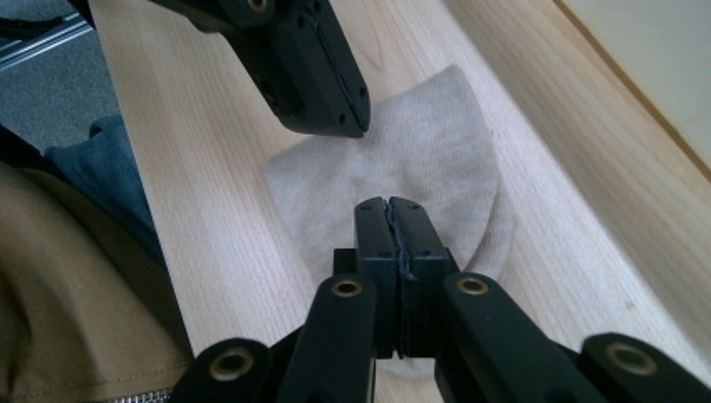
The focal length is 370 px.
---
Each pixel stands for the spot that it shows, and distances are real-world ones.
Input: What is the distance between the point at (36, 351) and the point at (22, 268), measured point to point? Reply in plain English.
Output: About 3.9 cm apart.
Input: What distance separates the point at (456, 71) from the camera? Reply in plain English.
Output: I'd say 16.5 cm.
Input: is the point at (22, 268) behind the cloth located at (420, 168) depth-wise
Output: yes
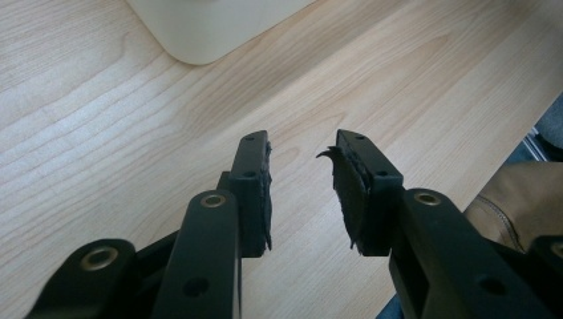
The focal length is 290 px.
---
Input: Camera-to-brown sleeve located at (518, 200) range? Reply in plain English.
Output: It's about 27.7 cm away.
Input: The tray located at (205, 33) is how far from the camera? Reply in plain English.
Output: Roughly 15.9 cm.
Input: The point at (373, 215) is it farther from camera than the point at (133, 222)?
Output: no
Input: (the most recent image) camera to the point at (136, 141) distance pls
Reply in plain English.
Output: 18.1 cm from the camera.
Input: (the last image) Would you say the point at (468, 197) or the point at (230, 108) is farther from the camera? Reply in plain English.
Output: The point at (468, 197), it's more distant.
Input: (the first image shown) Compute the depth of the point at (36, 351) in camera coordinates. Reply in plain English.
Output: Its depth is about 16.4 cm.
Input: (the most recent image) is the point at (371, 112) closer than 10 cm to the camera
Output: no
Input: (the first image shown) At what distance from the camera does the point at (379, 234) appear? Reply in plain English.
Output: 7.5 cm or so.
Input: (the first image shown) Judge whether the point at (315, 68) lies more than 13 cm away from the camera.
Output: no
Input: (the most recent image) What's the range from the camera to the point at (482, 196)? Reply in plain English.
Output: I'd say 27.7 cm.
